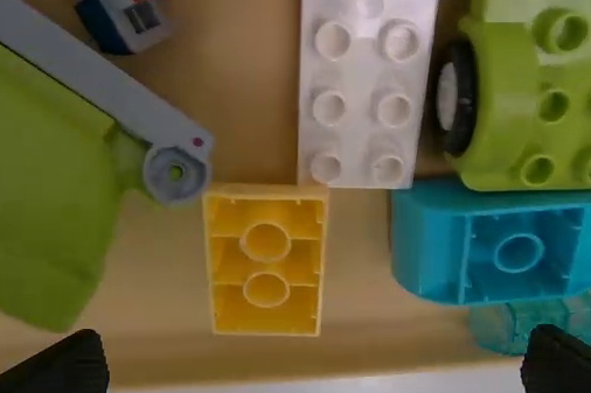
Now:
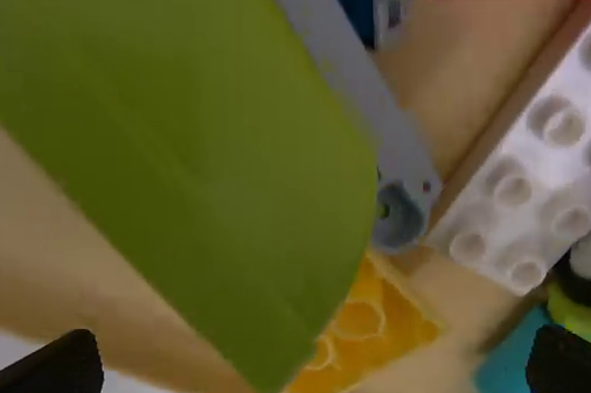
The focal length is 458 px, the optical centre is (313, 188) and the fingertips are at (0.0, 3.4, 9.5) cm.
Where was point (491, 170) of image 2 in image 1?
[306, 99]
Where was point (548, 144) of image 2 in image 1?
[331, 57]
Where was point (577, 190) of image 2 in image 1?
[384, 79]
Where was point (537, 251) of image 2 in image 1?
[387, 146]
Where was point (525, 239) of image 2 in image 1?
[370, 142]
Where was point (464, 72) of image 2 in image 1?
[251, 36]
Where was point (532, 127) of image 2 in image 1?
[313, 51]
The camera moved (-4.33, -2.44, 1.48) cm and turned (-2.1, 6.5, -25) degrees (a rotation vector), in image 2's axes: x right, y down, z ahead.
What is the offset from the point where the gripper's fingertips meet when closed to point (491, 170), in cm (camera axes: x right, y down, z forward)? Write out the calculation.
Match in image 1: (306, 99)
Lens distortion: small
With the camera's turn undone = (306, 99) rotated by (2.1, -6.5, 25) degrees = (298, 76)
Parallax in x = 298 − 491 = -193 px
Pixels from centre = 298 − 313 = -15 px
Depth = (focal length × move right − pixels from centre × move ahead) / parallax = (458 × (-4.33) − (-15) × 1.48) / (-193) = (-1983.14 − (-22.2)) / (-193) = -1960.94 / (-193) = 10.2 cm
Right of the camera = (x − centre x) × depth / focal length = (491 − 313) × 10.2 / 458 = 4.0 cm
Down from the camera = (y − centre y) × depth / focal length = (170 − 188) × 10.2 / 458 = -0.4 cm
From the fingertips = (right, down, depth) − fingertips = (4.0, -0.4, 10.2) − (0.0, 3.4, 9.5) = (4.0, -3.8, 0.7) cm
Would the fingertips close on that exact spot? no
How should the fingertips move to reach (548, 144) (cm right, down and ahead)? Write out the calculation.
Match in image 1: (331, 57)
Lens distortion: small
With the camera's turn undone = (331, 57) rotated by (2.1, -6.5, 25) degrees = (338, 49)
Parallax in x = 338 − 548 = -210 px
Pixels from centre = 338 − 313 = 25 px
Depth = (focal length × move right − pixels from centre × move ahead) / parallax = (458 × (-4.33) − 25 × 1.48) / (-210) = (-1983.14 − 37) / (-210) = -2020.14 / (-210) = 9.6 cm
Right of the camera = (x − centre x) × depth / focal length = (548 − 313) × 9.6 / 458 = 4.9 cm
Down from the camera = (y − centre y) × depth / focal length = (144 − 188) × 9.6 / 458 = -0.9 cm
From the fingertips = (right, down, depth) − fingertips = (4.9, -0.9, 9.6) − (0.0, 3.4, 9.5) = (4.9, -4.3, 0.1) cm
Would the fingertips close on that exact spot? no
